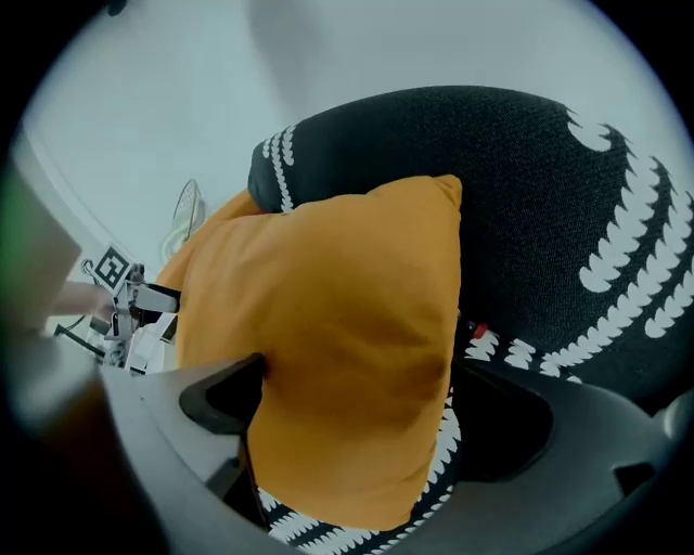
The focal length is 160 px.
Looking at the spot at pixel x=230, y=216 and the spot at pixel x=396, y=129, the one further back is the spot at pixel x=230, y=216.
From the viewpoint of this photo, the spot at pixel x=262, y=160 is 0.392 m away.
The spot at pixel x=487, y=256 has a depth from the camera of 0.159 m.
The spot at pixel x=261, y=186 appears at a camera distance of 0.460 m.
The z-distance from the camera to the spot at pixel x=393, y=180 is 0.197 m.
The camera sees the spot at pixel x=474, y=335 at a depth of 0.206 m.
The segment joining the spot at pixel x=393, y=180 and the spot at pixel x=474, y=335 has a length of 0.255 m.
